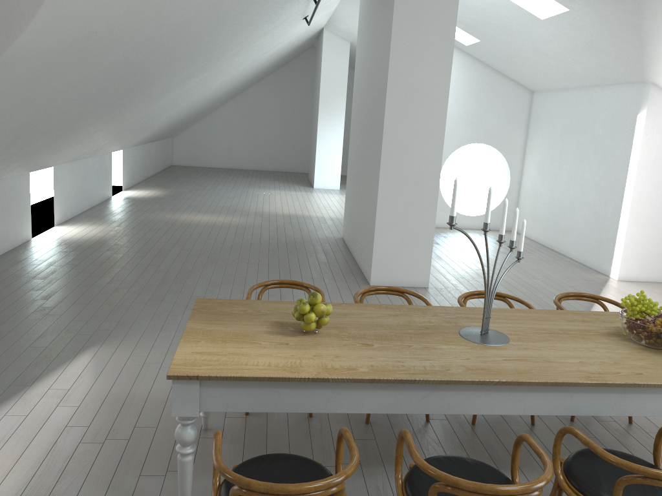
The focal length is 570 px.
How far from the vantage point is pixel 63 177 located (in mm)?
8903

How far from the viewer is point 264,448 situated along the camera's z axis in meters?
3.29

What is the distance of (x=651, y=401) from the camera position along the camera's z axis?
106 inches

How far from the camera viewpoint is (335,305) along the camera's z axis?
11.2ft

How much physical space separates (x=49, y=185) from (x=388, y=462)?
2115 cm

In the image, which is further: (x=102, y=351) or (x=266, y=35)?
(x=266, y=35)

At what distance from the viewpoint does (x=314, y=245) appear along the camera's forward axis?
8.60 meters

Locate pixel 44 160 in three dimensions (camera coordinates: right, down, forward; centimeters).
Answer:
(-374, -92, 750)

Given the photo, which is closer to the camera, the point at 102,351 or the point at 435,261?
the point at 102,351

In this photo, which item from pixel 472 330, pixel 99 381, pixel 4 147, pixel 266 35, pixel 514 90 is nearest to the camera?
pixel 472 330

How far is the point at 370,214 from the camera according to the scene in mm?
6887

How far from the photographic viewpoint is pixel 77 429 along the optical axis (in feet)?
11.0

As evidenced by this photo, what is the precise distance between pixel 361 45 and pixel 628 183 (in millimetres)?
4123

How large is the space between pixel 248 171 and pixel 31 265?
12.3m

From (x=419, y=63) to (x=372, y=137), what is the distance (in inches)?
44.7

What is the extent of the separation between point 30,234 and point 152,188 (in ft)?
18.3

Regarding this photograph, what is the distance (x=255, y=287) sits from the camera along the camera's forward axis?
3.95 meters

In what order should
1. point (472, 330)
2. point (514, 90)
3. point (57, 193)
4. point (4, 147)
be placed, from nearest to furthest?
point (472, 330)
point (4, 147)
point (57, 193)
point (514, 90)

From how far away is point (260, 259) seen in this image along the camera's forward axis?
7.52 meters

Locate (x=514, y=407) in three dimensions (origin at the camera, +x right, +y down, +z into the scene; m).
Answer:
(0.84, 0.81, 2.62)

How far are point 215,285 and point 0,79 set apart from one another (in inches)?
127

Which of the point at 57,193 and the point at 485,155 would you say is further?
the point at 485,155

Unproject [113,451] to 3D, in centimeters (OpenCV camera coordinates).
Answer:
(-120, 122, 316)
